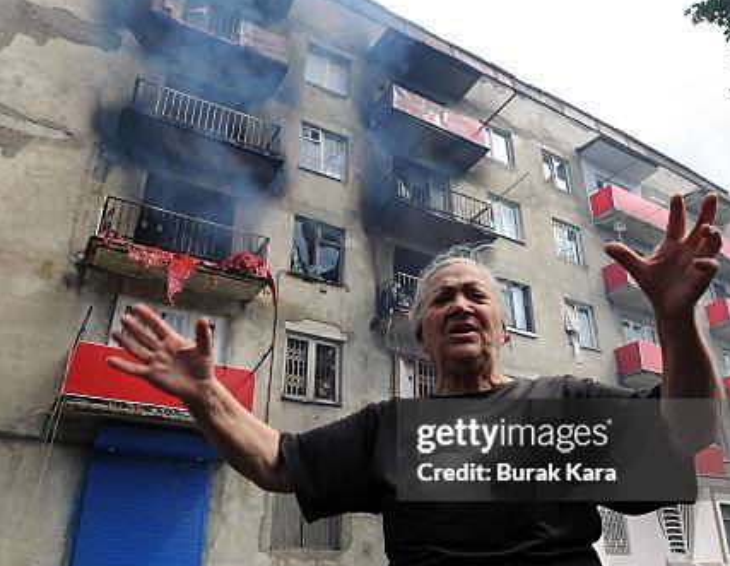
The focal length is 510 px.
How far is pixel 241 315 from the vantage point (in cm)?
1130

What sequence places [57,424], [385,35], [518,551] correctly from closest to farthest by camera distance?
1. [518,551]
2. [57,424]
3. [385,35]

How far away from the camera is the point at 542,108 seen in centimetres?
2209

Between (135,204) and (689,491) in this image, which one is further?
(135,204)

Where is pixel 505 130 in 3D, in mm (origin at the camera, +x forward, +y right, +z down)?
(20098, 5052, -5566)

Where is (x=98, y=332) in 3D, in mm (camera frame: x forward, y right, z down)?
(9566, -5310, 982)

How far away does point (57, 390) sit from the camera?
870 centimetres

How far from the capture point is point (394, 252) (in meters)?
14.9

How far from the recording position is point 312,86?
15.5 meters

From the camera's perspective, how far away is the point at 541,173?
20.1 meters

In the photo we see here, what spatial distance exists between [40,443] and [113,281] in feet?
11.3

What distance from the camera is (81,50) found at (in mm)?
11807

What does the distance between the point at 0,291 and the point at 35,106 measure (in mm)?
4408

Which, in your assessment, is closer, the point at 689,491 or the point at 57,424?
the point at 689,491

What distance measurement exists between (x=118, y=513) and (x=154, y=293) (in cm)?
437

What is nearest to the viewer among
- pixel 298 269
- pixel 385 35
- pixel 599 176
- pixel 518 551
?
pixel 518 551

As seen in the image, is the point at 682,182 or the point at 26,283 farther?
the point at 682,182

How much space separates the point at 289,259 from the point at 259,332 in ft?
7.11

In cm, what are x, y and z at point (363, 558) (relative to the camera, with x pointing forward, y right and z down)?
(1076, -5, 595)

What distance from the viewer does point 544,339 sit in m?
16.3

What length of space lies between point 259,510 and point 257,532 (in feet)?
1.35

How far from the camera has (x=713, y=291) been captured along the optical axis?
2438cm

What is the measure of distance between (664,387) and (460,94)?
19.2m
